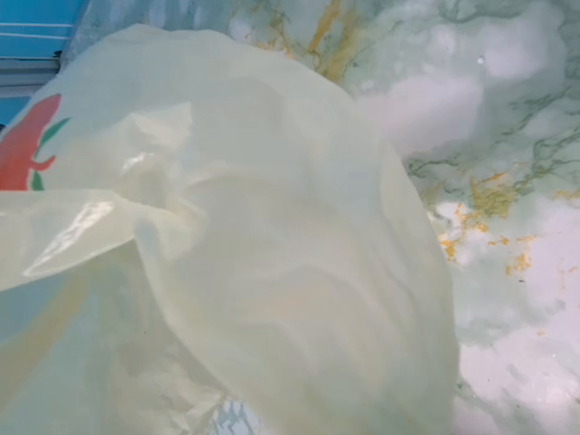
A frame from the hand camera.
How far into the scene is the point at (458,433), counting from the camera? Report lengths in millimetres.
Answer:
217mm
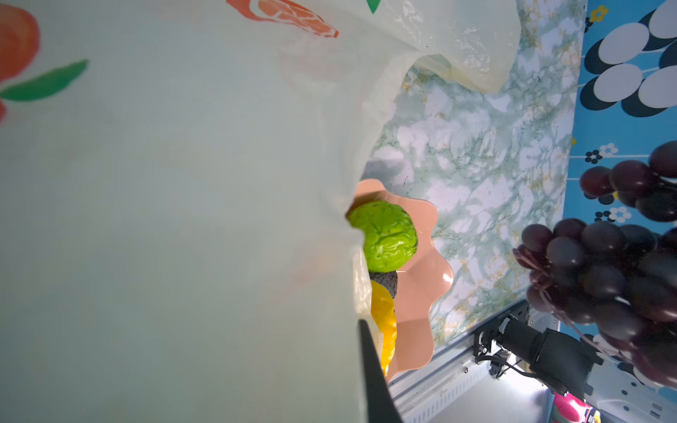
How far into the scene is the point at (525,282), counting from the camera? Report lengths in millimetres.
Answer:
558mm
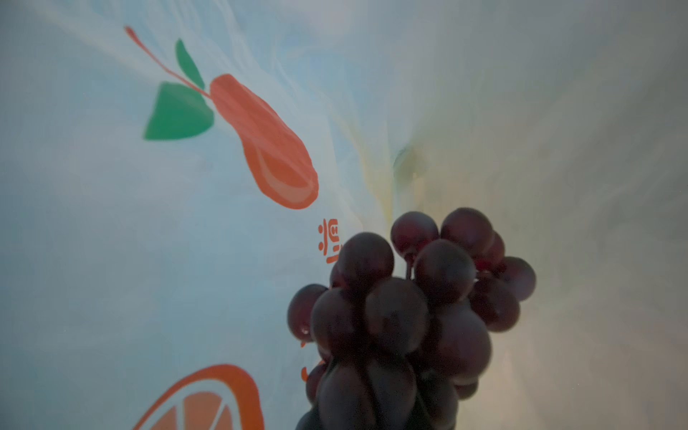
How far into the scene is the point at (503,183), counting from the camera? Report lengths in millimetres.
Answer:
193mm
